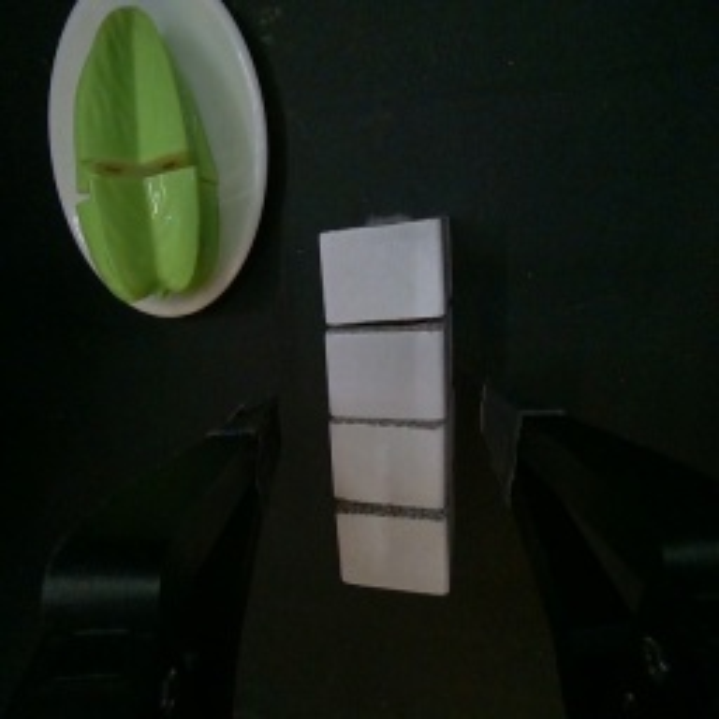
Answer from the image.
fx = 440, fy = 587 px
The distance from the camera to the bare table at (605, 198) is 14 centimeters.
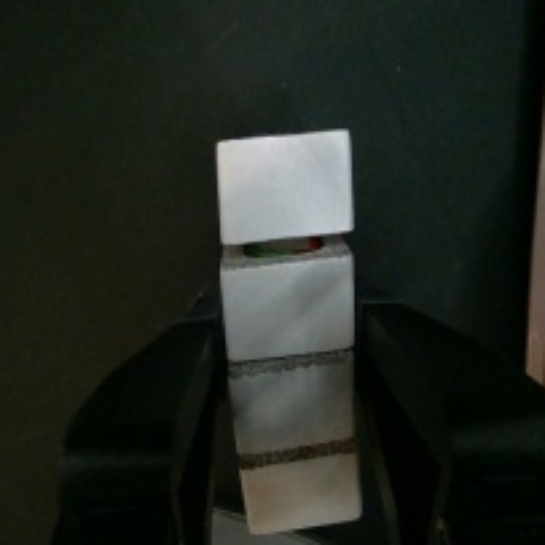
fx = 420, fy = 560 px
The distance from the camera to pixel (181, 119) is 15 centimeters.
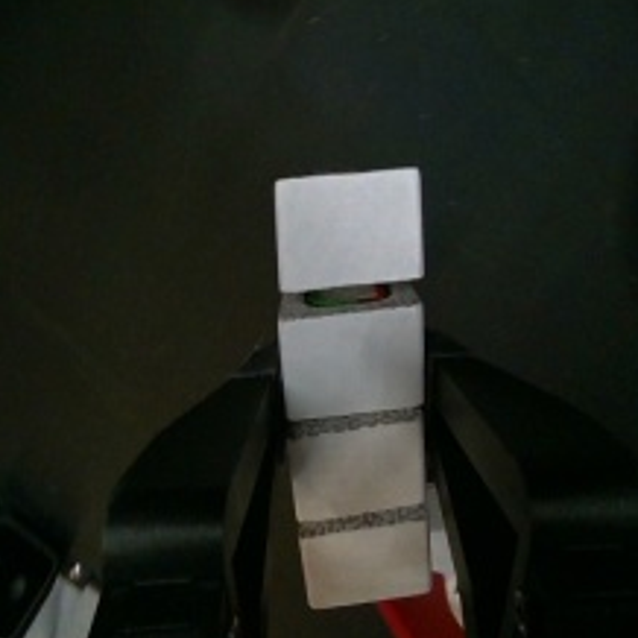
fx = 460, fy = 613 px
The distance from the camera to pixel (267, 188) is 21 centimeters.
